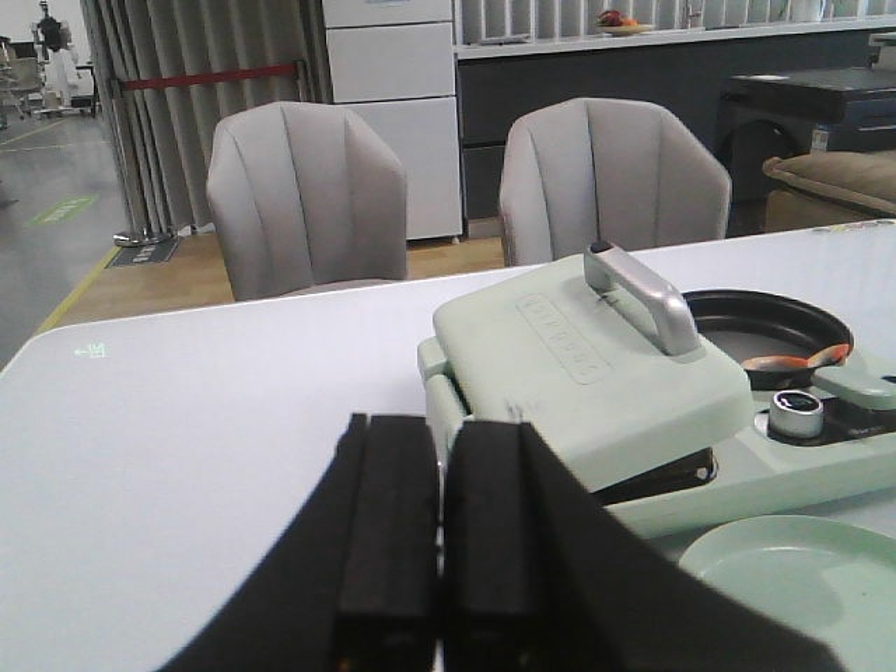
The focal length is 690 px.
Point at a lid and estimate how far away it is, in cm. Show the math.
Position in the image: (611, 371)
Edges: (472, 415), (695, 328)
Apparent span = sqrt((695 - 472)**2 + (415 - 328)**2) = 239 px
Physical span ~ 15.8 cm
Distance = focal length * physical span / apparent span = 690 * 15.8 / 239 = 45.6 cm
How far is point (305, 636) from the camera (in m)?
0.064
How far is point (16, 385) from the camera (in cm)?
74.4
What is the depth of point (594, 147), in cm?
147.3
